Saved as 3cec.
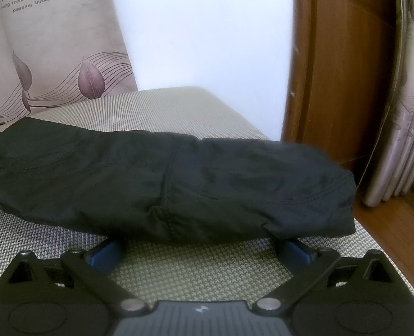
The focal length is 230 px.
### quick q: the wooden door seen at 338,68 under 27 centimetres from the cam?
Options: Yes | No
No

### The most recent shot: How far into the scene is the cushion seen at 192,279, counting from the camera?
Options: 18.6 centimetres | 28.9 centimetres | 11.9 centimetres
11.9 centimetres

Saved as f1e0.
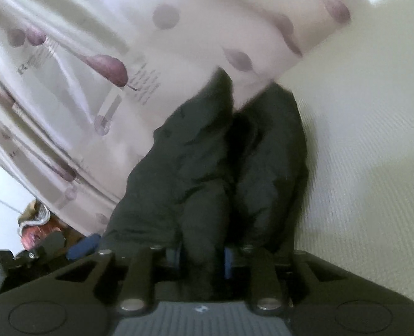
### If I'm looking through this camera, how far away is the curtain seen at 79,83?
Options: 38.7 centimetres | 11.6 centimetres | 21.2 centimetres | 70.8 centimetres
70.8 centimetres

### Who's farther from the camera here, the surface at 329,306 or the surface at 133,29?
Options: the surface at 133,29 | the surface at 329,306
the surface at 133,29

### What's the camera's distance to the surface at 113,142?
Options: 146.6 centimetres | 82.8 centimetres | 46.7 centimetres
82.8 centimetres

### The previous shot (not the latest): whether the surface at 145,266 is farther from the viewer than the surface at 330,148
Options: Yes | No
No

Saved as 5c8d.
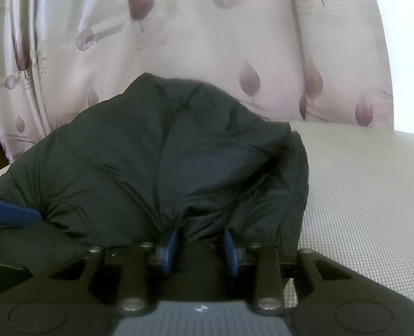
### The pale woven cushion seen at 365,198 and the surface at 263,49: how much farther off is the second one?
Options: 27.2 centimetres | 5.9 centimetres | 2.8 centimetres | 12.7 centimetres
27.2 centimetres

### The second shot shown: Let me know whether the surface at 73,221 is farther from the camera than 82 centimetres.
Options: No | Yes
Yes

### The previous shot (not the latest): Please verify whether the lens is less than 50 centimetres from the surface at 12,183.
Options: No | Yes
No

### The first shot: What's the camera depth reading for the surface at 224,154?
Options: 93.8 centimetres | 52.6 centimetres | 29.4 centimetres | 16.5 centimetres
16.5 centimetres

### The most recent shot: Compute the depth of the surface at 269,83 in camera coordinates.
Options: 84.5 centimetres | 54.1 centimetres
54.1 centimetres

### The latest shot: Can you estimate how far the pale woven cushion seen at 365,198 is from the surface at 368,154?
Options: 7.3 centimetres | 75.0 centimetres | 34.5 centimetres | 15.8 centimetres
15.8 centimetres

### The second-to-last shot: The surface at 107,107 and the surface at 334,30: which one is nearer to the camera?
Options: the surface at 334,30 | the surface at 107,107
the surface at 334,30

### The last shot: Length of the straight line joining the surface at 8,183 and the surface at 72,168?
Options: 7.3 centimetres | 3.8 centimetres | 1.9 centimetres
7.3 centimetres

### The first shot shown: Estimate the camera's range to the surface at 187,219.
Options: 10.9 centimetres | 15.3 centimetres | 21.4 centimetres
10.9 centimetres

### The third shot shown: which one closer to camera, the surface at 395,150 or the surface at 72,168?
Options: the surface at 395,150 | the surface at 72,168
the surface at 72,168

